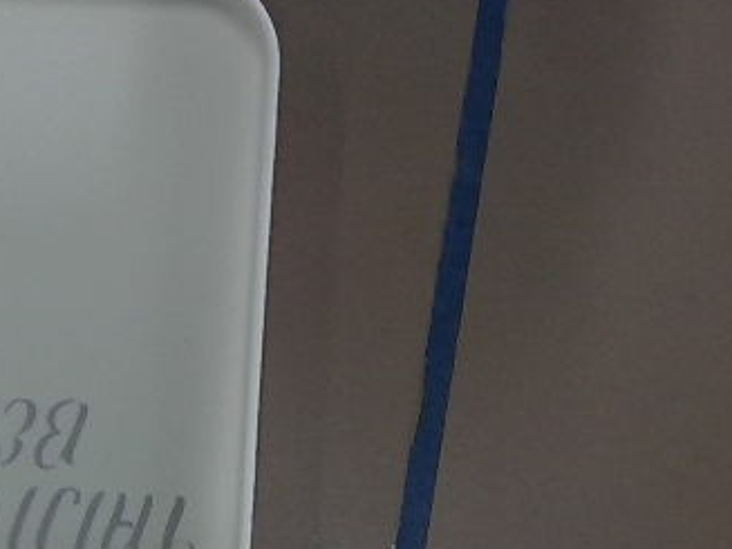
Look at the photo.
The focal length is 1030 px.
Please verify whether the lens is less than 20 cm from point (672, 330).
no

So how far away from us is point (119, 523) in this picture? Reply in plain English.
Depth: 35.2 cm.

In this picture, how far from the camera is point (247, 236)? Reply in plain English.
It's about 34.6 cm away.

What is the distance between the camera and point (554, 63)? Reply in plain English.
The depth is 34.8 cm.

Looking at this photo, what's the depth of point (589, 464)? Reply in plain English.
Roughly 35.9 cm from the viewpoint.

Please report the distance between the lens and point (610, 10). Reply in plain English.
The depth is 34.8 cm.

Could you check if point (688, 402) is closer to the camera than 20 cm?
no

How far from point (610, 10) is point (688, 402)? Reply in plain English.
Around 13.3 cm.

